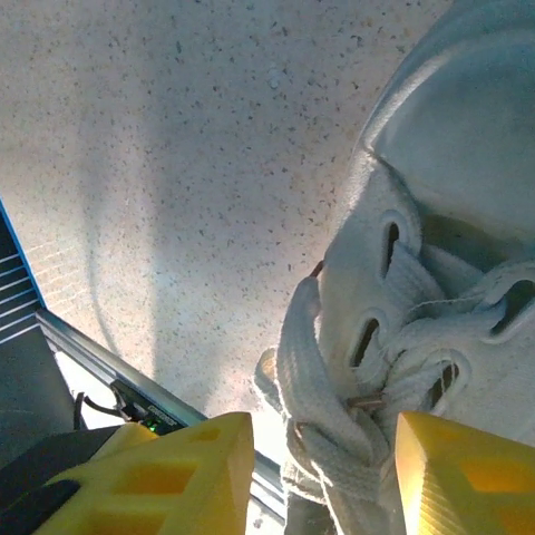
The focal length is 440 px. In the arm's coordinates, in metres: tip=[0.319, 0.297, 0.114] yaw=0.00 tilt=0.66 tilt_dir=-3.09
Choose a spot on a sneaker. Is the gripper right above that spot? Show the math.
Sneaker: pixel (517, 167)
Spot straight below the gripper: (409, 344)
Gap right in the image ≈ 0.016 m
Gap up in the image ≈ 0.049 m
Image right, in the arm's axes = (cos(yaw), sin(yaw)) = (cos(0.00), sin(0.00)) = (1.000, 0.000)
Image up, in the arm's axes = (-sin(yaw), cos(yaw)) = (0.000, 1.000)
Move = gap right × image right + gap up × image up = 0.016 × (1.000, 0.000) + 0.049 × (0.000, 1.000) = (0.016, 0.049) m
Goal = tip + move = (0.319, 0.297) + (0.016, 0.049) = (0.335, 0.346) m
Length of the move = √(0.016² + 0.049²) = 0.052 m
Lined up (within 0.02 m)? 0.052 ≥ 0.02, so no
